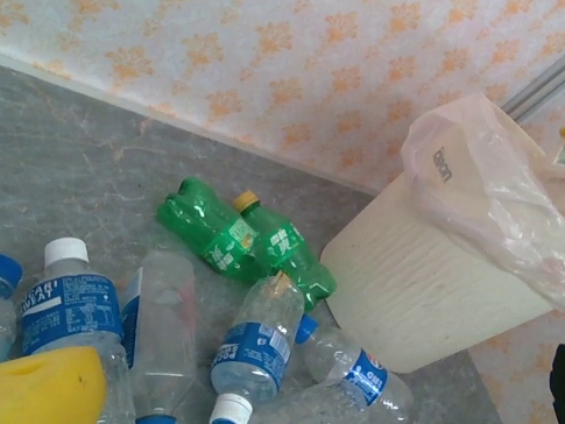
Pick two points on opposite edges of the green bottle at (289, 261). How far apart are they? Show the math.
True span ≈ 15.5 cm
Opposite edges: (239, 196), (318, 299)
Span in the image = √((318 − 239)² + (299 − 196)²) = 130 px
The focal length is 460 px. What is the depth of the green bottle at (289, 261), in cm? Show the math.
Distance = focal length × true span / span in the image = 460 × 15.5 / 130 = 54.8 cm
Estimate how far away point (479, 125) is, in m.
0.47
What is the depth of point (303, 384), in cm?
49.4
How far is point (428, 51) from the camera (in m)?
0.71
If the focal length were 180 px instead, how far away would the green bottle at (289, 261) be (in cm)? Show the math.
Distance = focal length × true span / span in the image = 180 × 15.5 / 130 = 21.5 cm
